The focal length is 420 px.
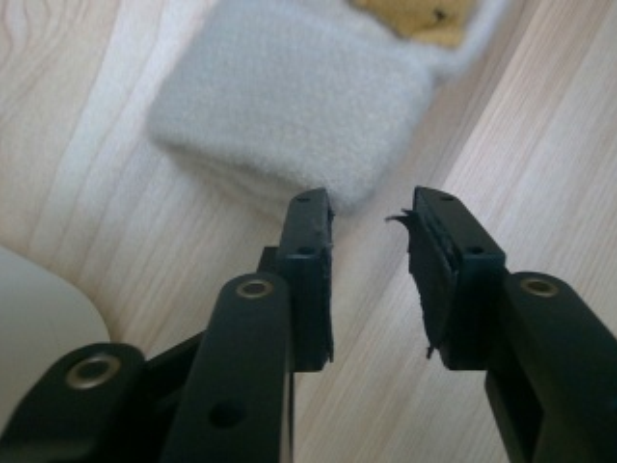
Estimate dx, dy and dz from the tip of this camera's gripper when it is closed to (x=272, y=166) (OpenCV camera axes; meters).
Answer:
(-0.025, -0.016, 0.030)

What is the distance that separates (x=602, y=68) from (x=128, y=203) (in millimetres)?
199

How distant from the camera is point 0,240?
0.511 feet

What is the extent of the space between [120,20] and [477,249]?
15.8cm

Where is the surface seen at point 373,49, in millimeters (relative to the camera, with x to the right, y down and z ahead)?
(22, -60, 137)

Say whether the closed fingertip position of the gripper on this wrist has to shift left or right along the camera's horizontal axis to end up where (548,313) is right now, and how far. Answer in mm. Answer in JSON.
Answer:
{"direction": "right", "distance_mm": 25}

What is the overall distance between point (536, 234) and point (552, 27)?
0.290 ft

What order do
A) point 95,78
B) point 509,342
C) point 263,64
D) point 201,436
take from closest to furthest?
1. point 201,436
2. point 509,342
3. point 263,64
4. point 95,78

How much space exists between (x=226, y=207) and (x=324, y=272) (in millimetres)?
84

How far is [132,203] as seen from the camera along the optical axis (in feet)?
0.518

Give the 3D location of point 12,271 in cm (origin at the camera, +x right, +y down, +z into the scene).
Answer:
(-8.8, 1.2, 13.2)

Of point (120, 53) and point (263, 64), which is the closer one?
point (263, 64)

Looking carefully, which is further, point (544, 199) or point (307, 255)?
point (544, 199)

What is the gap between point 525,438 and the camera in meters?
0.065

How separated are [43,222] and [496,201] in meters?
0.169

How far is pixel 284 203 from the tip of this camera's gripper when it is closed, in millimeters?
52

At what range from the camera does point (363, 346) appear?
154 millimetres

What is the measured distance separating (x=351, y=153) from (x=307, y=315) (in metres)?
0.066

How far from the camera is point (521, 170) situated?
161mm

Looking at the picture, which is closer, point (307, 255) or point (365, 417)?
point (307, 255)

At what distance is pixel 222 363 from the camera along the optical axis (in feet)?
0.196

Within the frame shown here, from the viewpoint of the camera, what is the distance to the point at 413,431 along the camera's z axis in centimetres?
15.1

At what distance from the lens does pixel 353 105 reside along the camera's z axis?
0.135 metres

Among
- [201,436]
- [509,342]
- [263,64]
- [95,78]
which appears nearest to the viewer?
[201,436]

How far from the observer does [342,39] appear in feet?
0.454

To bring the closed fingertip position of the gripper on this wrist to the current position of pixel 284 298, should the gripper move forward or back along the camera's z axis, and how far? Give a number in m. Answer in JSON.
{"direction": "back", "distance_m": 0.033}

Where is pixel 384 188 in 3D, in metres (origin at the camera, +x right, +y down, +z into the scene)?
(0.030, -0.017, 0.160)
